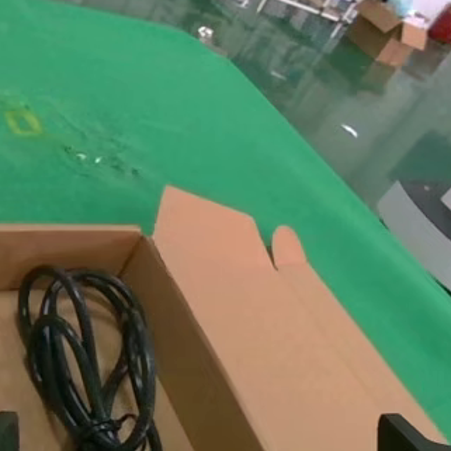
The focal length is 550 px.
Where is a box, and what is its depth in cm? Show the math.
Pixel: (387, 38)
Opposite edges: (357, 18), (410, 51)
Size in the image = sqrt((410 - 357)**2 + (51 - 18)**2) = 62 px
Real size ~ 58.1 cm
Distance from the camera = focal length * real size / size in the image = 550 * 58.1 / 62 = 515.4 cm
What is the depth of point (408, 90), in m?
4.61
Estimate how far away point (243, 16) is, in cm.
426.9
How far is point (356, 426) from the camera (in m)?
0.39
